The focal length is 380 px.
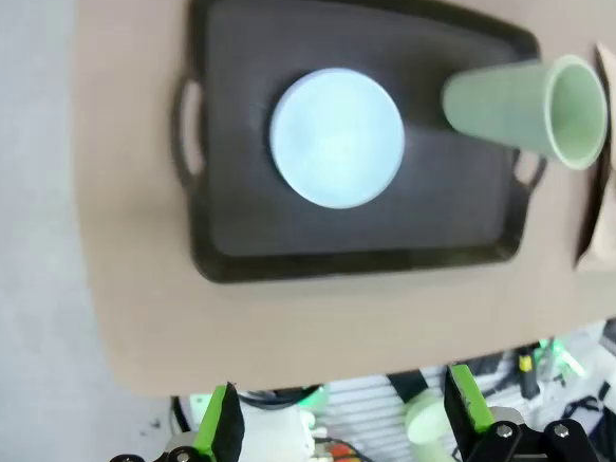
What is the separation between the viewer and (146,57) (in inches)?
11.64

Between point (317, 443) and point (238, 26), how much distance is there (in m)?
0.724

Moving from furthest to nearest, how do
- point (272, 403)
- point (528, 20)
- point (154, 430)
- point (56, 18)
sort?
1. point (154, 430)
2. point (56, 18)
3. point (272, 403)
4. point (528, 20)

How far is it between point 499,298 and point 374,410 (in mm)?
349

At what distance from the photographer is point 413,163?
0.414 meters

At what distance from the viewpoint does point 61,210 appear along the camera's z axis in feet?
3.480

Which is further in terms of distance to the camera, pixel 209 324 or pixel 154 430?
pixel 154 430

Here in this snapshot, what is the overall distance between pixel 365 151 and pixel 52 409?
64.92 inches

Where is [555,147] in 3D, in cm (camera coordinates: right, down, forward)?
(19.3, -6.7, 25.2)

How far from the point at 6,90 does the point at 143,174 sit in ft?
3.383

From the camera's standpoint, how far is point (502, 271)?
1.770ft

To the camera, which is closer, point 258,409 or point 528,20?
point 528,20

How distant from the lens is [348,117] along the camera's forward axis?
321 millimetres

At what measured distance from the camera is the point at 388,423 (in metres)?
0.733

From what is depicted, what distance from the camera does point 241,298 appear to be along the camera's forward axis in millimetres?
401

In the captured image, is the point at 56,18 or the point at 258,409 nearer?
the point at 258,409

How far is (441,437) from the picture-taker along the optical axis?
723 millimetres

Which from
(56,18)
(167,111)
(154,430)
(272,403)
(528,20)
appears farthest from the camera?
(154,430)

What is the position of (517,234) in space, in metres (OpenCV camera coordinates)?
(0.284, 0.002, 0.468)

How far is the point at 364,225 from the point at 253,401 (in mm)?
349

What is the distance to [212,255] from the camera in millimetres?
370

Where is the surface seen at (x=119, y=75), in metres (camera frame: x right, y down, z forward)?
(-0.166, -0.138, 0.292)

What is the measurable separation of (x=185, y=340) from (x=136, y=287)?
0.083 metres
